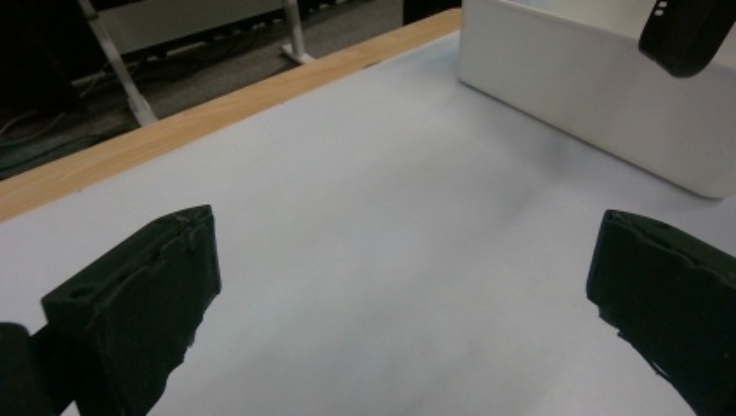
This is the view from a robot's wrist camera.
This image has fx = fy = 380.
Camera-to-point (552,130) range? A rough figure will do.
35 cm.

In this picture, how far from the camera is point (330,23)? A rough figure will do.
Point (330,23) sits about 219 cm away.

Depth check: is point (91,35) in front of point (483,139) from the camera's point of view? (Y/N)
N

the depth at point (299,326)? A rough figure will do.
It's 22 cm away.

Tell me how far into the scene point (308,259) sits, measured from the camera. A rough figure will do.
I'd estimate 26 cm.

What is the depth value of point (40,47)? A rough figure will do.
Point (40,47) sits about 120 cm away.

